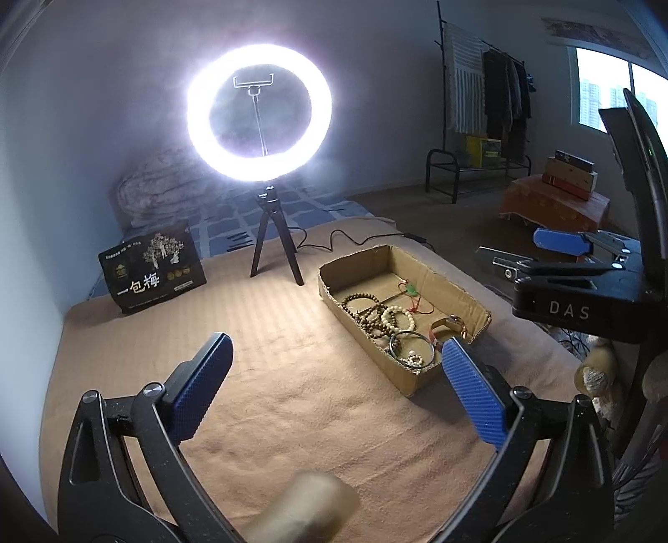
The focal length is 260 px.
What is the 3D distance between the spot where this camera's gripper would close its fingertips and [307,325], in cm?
30.2

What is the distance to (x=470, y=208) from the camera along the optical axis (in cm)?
168.9

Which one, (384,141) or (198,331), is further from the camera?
(384,141)

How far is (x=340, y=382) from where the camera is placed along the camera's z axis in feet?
1.063

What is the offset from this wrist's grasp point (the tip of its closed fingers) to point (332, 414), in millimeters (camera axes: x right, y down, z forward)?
(-2, 154, 152)

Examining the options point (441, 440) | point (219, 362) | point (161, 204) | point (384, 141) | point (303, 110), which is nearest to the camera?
point (219, 362)

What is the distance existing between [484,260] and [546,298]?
0.217ft

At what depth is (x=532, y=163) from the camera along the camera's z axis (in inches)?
85.20

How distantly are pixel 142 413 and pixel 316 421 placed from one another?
0.901ft

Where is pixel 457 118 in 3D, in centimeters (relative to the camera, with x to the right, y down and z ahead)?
(94.9, -111.8, 159.1)

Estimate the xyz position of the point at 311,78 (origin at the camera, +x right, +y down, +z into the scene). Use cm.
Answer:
(-4.2, -33.2, 37.2)

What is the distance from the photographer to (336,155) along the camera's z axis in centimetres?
179.2

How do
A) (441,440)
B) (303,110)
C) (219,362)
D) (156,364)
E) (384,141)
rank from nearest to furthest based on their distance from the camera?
(219,362) < (441,440) < (156,364) < (303,110) < (384,141)

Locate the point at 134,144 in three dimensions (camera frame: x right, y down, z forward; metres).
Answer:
(-1.098, -0.654, 0.972)

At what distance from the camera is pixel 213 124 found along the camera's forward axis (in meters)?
0.369

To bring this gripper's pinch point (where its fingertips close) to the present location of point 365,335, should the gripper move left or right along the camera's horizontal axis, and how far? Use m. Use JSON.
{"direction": "right", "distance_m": 0.039}

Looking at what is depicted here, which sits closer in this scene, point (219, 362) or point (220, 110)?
point (219, 362)

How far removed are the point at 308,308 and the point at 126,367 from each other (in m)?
0.373

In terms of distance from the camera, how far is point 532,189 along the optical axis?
1211 millimetres

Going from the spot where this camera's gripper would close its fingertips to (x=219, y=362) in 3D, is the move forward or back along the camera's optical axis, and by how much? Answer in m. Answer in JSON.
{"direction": "back", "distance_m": 0.039}

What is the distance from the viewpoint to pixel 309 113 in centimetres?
41.3

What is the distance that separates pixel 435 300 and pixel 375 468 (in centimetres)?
29.8

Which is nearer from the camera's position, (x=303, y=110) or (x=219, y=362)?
(x=219, y=362)

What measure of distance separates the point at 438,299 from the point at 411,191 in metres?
1.821

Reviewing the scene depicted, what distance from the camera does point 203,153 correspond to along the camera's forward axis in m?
0.387

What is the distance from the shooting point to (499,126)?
5.847 ft

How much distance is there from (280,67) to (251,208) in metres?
0.699
